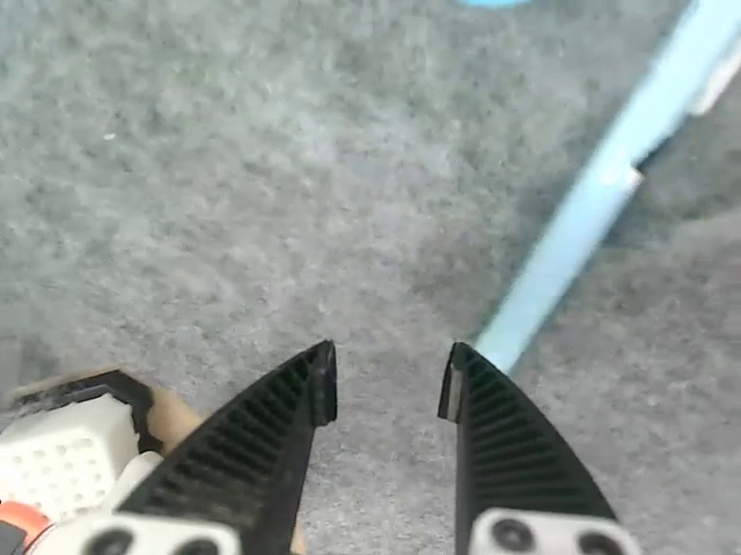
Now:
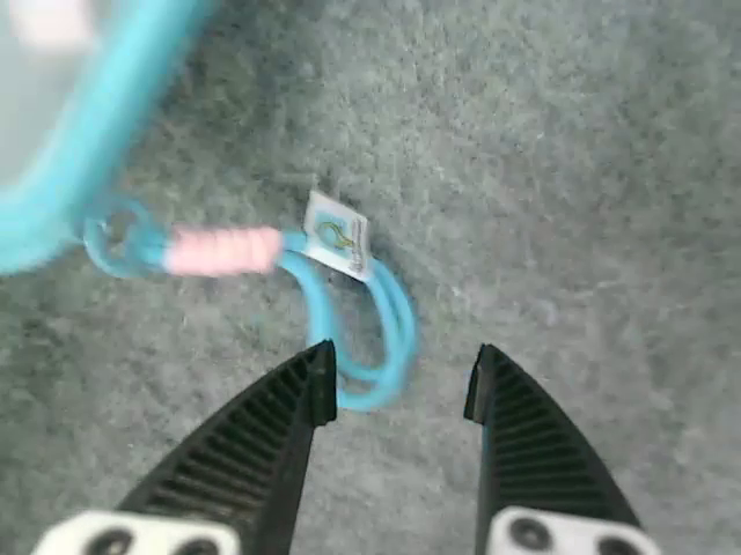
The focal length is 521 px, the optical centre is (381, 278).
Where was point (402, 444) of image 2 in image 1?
[379, 60]
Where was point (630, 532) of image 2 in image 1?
on the gripper
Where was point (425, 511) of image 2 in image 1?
[411, 218]
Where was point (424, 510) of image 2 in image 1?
[409, 216]
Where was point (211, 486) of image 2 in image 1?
on the gripper
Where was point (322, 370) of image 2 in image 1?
on the gripper
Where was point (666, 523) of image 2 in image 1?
out of view
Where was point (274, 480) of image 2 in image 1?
on the gripper
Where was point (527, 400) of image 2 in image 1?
on the gripper
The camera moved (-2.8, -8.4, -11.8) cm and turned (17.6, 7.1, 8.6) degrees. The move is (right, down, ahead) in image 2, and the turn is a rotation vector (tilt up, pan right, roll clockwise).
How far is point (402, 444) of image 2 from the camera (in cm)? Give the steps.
Match in image 1: (379, 60)
Lens distortion: small
Corrected for the turn = (379, 60) rotated by (-17.6, -7.1, -8.6) degrees = (297, 237)
Parallax in y = 237 - 444 = -207 px
Pixels from centre = 237 - 278 = -41 px
Depth = (focal length * move down - pixels from centre * move ahead) / parallax = (521 * (-8.4) - (-41) * (-11.8)) / (-207) = (-4376.4 - 483.8) / (-207) = -4860.2 / (-207) = 23.5 cm
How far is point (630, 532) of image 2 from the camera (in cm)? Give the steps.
Match in image 1: it moves with the camera, so can't triangulate
Depth by eye: about 7.8 cm
